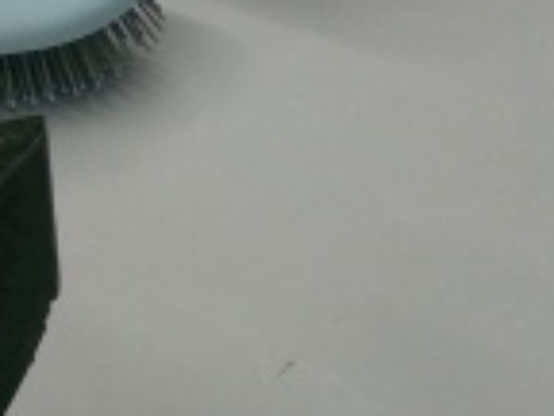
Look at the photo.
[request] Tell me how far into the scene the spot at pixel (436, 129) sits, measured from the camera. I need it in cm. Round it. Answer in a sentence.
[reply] Looking through the camera, the spot at pixel (436, 129) is about 26 centimeters away.
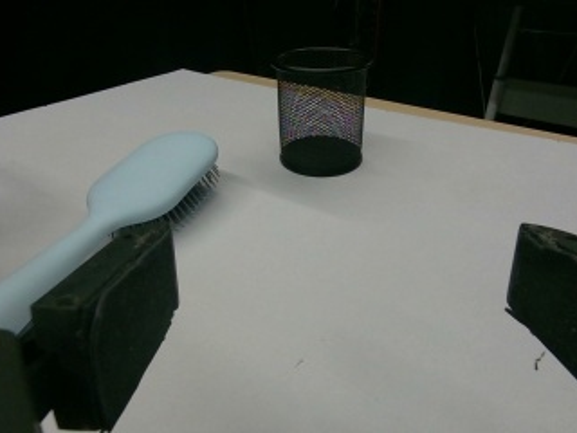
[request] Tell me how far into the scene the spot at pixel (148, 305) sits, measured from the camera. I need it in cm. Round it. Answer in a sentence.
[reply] Looking through the camera, the spot at pixel (148, 305) is about 8 centimeters away.
